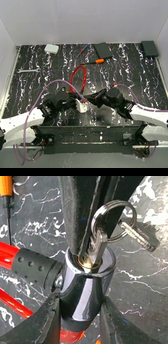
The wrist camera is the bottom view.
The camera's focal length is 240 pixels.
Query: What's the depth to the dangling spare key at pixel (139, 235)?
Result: 9.6 cm
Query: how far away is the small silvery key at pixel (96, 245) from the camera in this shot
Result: 9.8 cm
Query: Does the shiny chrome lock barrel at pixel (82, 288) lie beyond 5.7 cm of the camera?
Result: yes
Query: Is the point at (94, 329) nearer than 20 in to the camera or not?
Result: yes
